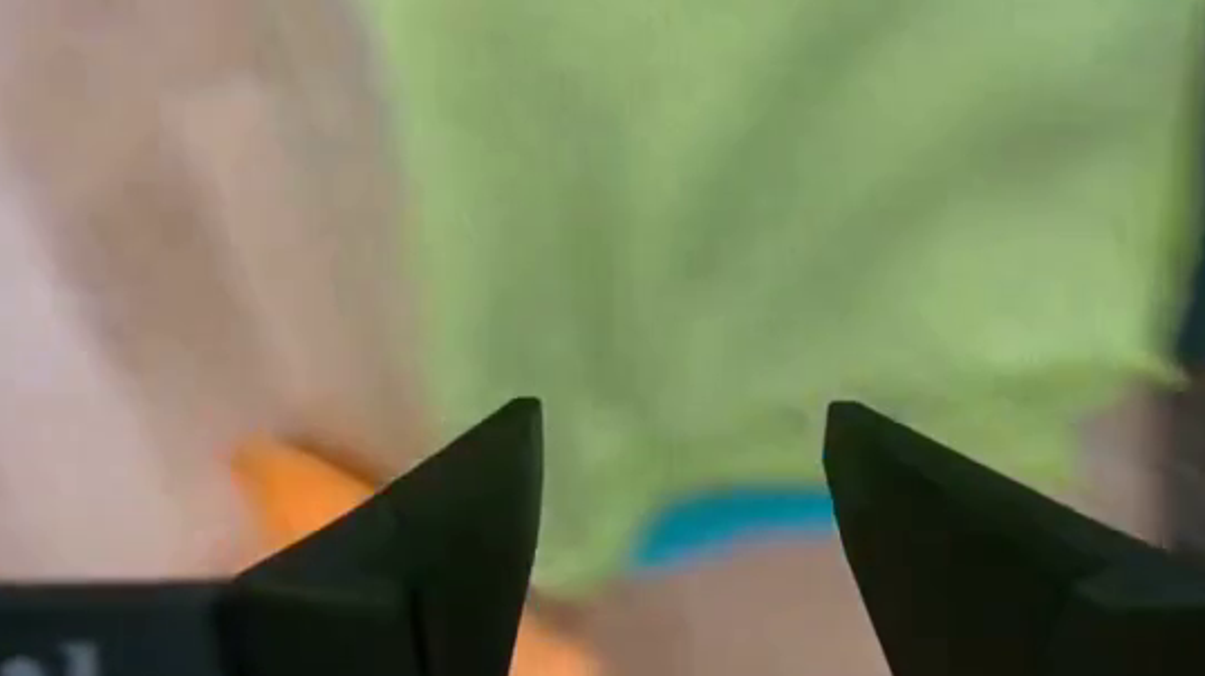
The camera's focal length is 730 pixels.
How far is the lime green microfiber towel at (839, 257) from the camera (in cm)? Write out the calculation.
Physical span: about 20.2 cm
Opposite edges: (413, 257), (1190, 257)
Apparent span = 1190 - 413 = 777 px
Distance = focal length * physical span / apparent span = 730 * 20.2 / 777 = 19.0 cm
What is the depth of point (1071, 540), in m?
0.07
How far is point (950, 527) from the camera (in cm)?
7.3
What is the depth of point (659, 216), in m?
0.19
